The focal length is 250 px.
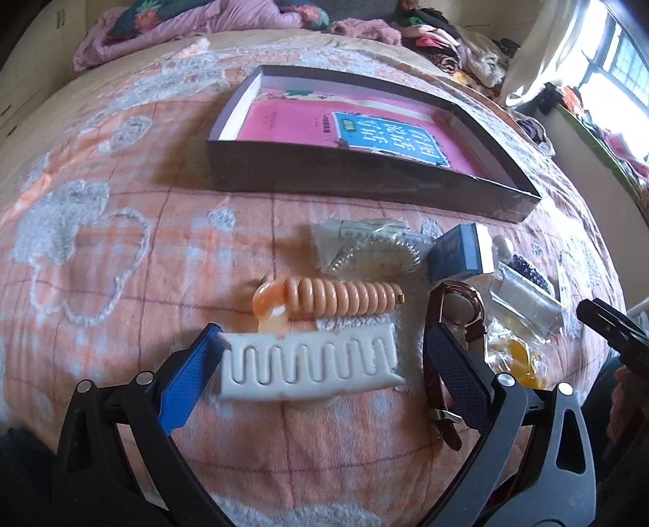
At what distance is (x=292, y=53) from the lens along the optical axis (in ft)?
1.45

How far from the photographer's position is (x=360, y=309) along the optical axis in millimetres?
128

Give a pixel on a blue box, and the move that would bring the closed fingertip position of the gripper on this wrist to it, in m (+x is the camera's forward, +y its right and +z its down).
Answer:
[458,255], offset (-0.001, 0.078, -0.037)

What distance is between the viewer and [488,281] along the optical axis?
5.61 inches

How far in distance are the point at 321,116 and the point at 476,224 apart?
19.3cm

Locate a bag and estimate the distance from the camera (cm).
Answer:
(515, 357), 12.2 cm

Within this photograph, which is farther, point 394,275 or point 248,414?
point 394,275

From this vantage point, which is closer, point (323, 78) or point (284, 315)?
point (284, 315)

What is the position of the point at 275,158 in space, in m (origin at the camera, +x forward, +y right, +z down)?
(0.142, -0.030, -0.061)

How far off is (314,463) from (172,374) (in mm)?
78

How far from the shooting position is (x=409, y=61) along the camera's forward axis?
721mm

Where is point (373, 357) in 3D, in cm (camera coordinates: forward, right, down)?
(9.1, 1.9, 3.9)

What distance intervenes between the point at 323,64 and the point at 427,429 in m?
0.59

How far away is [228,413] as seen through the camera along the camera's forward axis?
94 mm

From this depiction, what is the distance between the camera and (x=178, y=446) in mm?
79

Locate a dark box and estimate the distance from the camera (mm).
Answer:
[365,178], 160 mm

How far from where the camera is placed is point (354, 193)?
0.17 metres

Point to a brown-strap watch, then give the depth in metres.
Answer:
(458, 307), 0.135 metres

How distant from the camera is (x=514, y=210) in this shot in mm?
189

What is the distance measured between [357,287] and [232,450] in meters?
0.10

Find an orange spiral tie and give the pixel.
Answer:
(340, 298)

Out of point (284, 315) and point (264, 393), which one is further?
point (284, 315)
